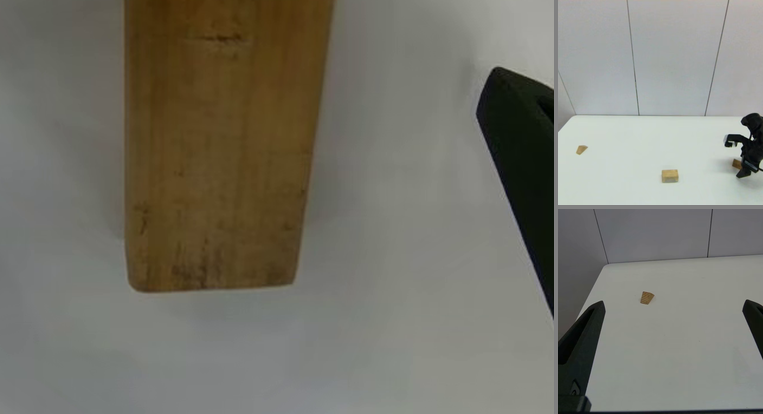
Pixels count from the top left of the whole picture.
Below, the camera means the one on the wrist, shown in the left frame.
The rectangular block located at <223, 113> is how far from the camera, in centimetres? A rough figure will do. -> 13 cm
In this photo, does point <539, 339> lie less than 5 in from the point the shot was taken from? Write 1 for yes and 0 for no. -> 0
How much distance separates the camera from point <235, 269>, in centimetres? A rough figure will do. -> 15 cm
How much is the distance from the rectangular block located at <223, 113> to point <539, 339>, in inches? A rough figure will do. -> 5 in
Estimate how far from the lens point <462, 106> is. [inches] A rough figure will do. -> 7 in
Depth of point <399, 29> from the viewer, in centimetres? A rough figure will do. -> 17 cm
